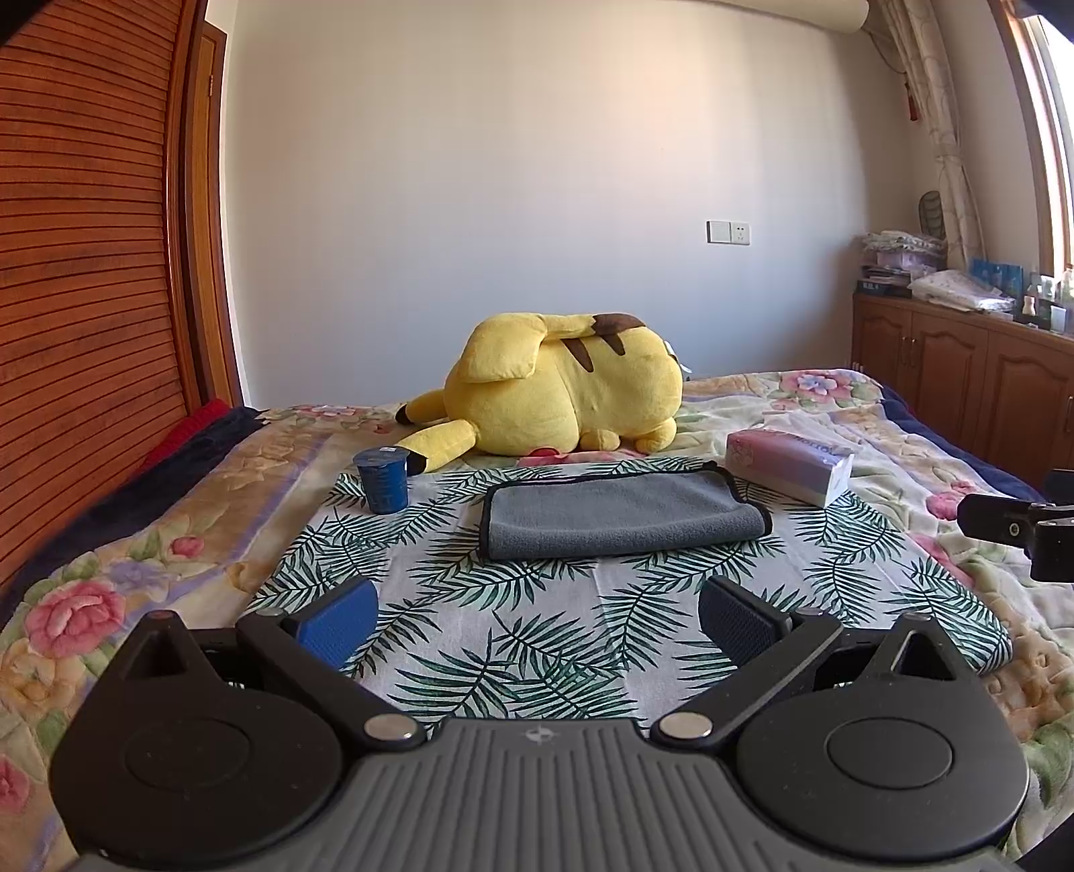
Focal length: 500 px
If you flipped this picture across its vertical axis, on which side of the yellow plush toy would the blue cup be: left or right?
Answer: Right.
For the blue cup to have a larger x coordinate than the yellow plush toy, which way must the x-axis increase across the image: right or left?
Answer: Left.
